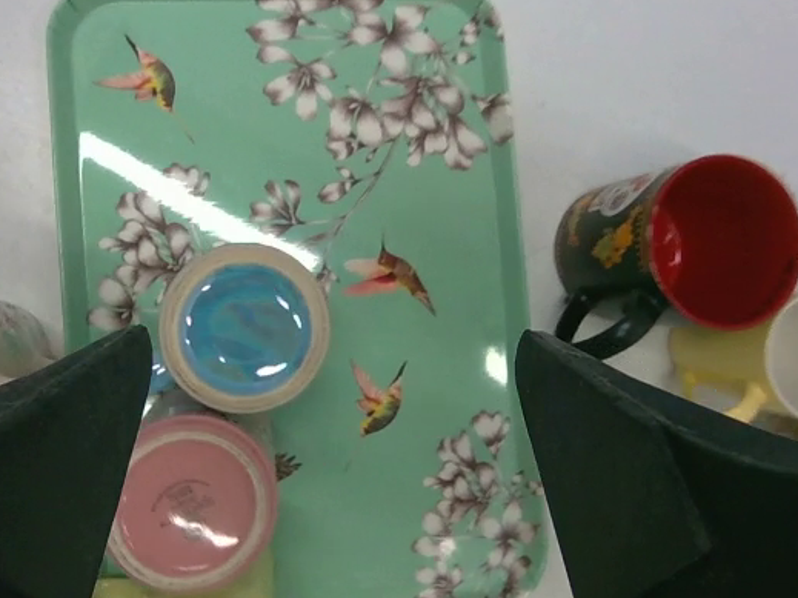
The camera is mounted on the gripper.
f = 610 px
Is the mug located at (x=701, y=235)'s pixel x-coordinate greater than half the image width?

yes

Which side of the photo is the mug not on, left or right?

left

